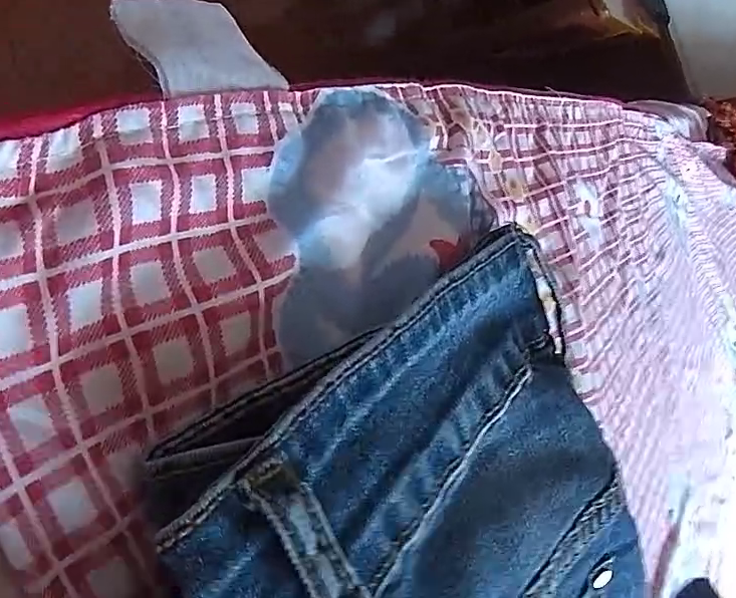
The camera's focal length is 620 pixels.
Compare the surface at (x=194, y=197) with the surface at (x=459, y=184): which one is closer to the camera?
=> surface at (x=194, y=197)
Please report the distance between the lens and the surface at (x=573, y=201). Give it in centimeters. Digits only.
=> 29.7
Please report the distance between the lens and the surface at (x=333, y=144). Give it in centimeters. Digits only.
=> 14.5
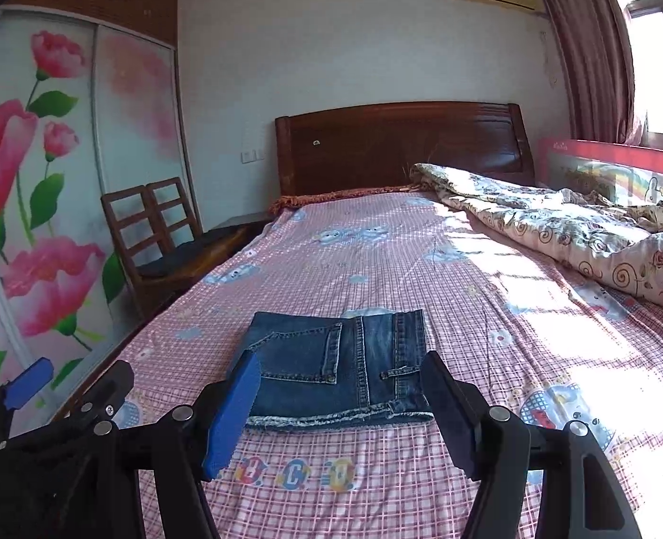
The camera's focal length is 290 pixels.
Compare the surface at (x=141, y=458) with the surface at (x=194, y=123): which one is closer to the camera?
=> surface at (x=141, y=458)
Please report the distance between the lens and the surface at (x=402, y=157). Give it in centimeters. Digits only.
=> 180.8
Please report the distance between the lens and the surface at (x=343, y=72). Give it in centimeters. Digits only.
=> 172.7
